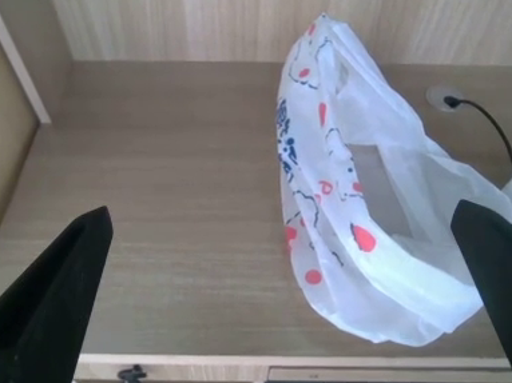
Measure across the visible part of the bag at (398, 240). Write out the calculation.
Actual span ≈ 26.2 cm
Edge pixels: (276, 109), (469, 316)
Span in the image = √((469 - 276)² + (316 - 109)²) = 283 px
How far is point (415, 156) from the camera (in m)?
0.49
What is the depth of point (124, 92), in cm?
59.0
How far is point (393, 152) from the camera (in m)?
0.50
